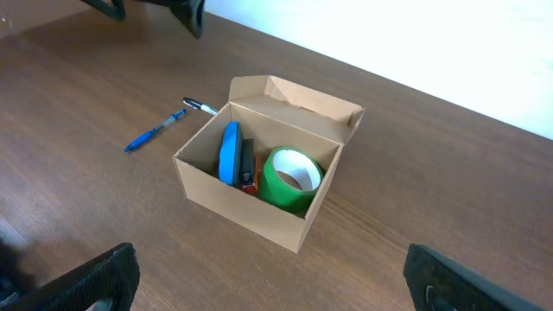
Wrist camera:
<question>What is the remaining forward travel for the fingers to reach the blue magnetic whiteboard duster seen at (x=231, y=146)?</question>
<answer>31 cm</answer>
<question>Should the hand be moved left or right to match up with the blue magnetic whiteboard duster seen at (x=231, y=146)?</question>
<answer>left</answer>
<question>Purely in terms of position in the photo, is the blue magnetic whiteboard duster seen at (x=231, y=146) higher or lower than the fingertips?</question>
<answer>higher</answer>
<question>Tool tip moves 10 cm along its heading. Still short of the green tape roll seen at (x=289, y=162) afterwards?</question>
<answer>yes</answer>
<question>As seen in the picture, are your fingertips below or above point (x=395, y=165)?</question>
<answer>below</answer>
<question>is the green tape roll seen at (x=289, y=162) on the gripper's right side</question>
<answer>yes</answer>
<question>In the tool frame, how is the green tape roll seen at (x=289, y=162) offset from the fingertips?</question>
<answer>2 cm right / 12 cm down / 32 cm forward</answer>
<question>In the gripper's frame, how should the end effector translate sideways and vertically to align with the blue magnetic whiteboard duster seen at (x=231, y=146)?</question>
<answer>7 cm left / 9 cm down</answer>
